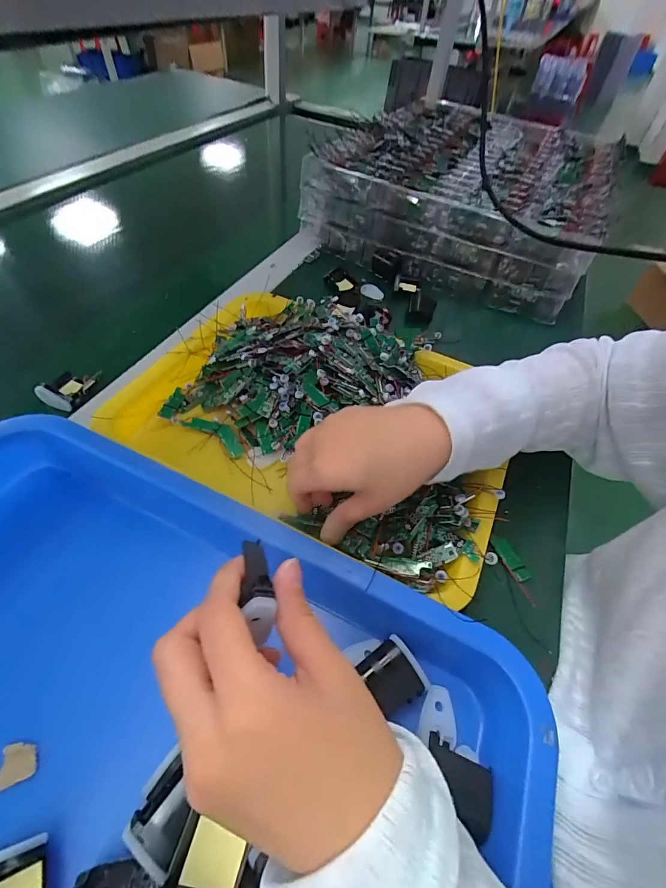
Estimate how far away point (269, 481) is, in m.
0.329
